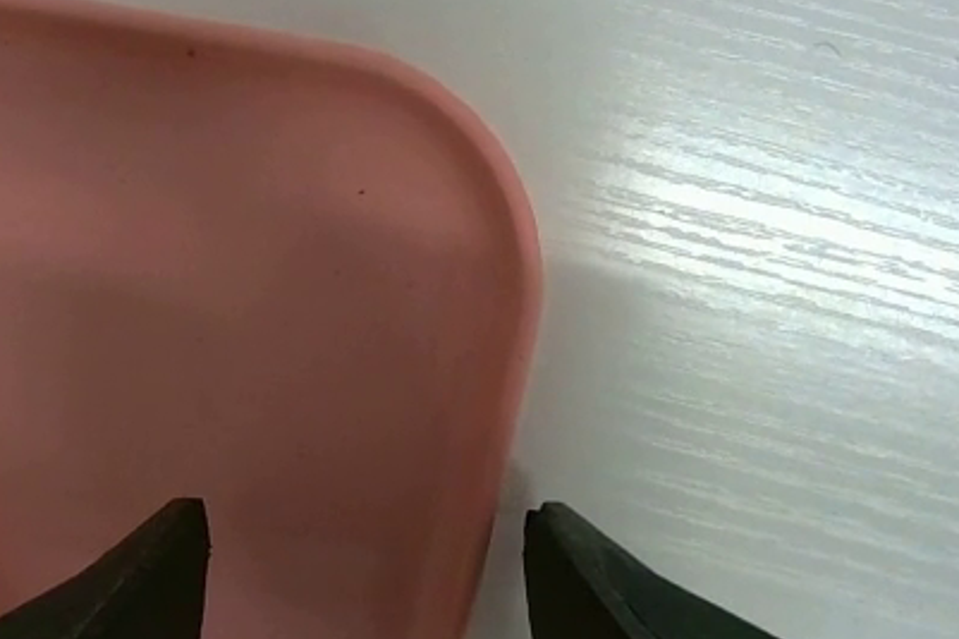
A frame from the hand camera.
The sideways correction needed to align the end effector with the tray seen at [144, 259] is 0.036 m left.
